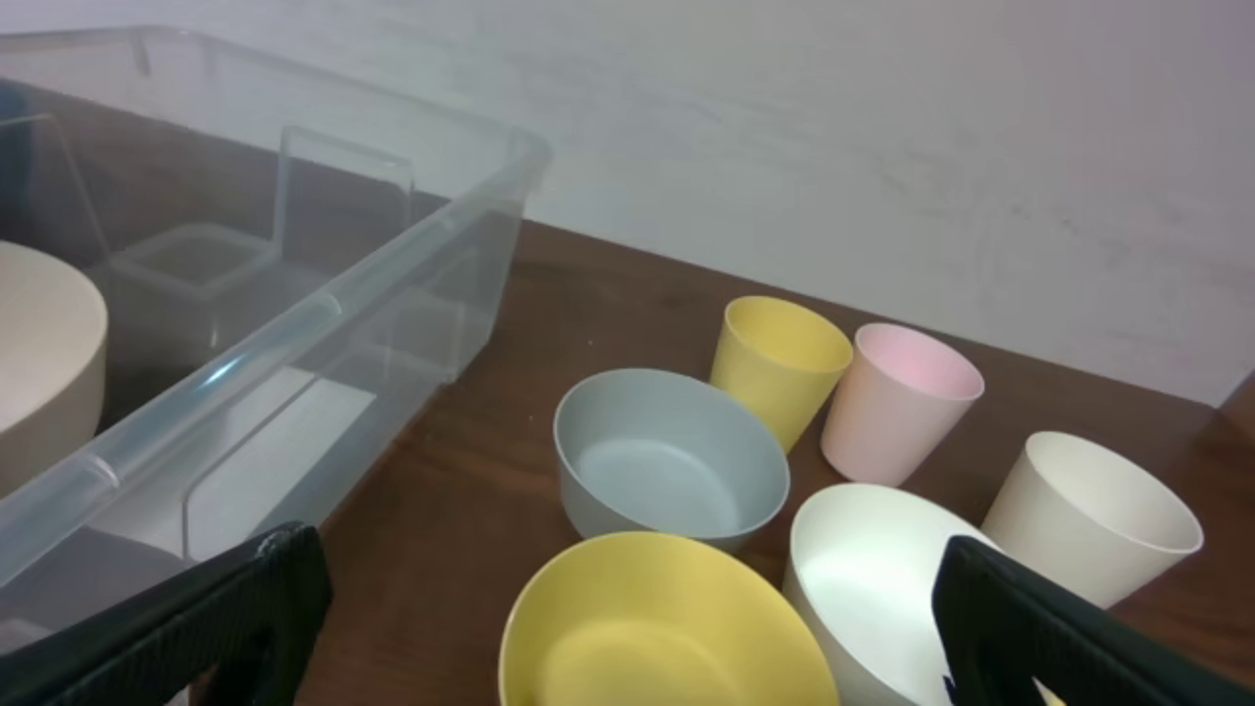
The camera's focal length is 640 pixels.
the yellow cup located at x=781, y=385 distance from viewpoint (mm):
341
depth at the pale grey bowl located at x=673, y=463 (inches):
14
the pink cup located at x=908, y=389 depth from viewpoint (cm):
34
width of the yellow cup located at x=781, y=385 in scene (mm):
68
